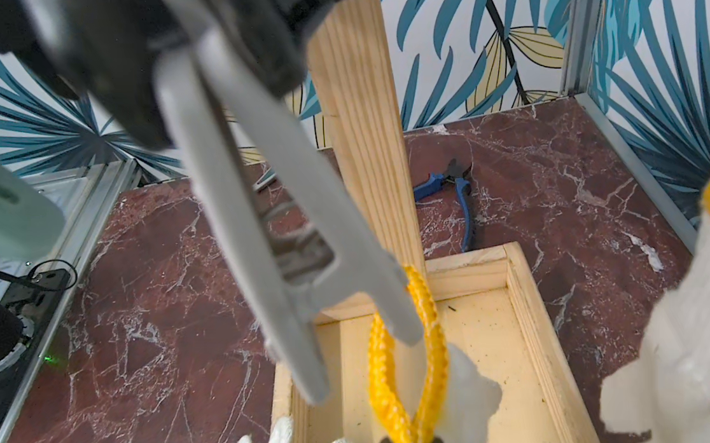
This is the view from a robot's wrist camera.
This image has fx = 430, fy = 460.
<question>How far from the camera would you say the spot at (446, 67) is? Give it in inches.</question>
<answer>Somewhere near 25.7 inches.</answer>
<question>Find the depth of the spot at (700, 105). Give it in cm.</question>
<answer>About 40.9 centimetres.</answer>
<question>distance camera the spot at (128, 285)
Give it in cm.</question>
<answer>56.6 centimetres.</answer>
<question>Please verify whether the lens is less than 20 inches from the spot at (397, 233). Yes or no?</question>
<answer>yes</answer>
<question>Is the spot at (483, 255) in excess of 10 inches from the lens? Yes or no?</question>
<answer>yes</answer>
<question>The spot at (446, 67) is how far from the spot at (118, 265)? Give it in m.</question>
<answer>Approximately 0.525 metres.</answer>
